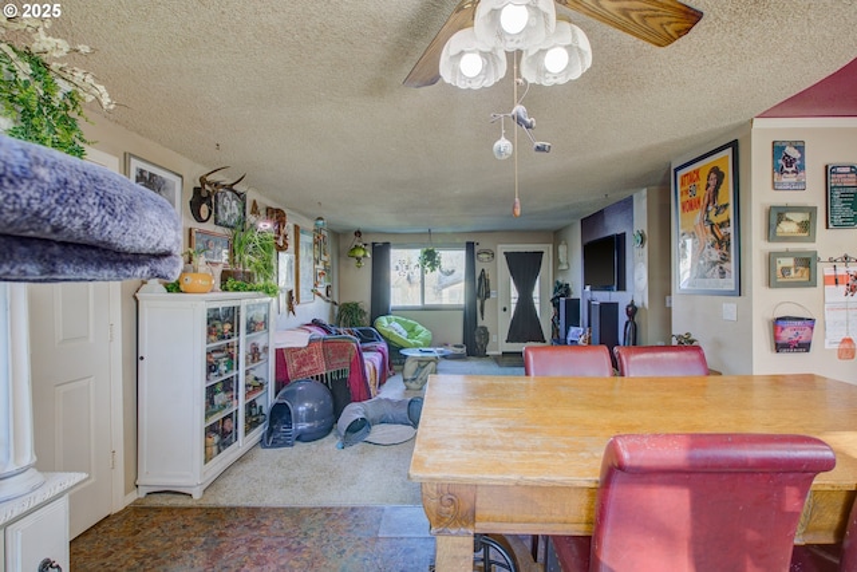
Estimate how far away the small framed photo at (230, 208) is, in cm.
318.2
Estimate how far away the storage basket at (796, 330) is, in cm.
220.7
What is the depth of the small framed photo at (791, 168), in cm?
223.4
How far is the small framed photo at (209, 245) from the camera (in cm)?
298.2
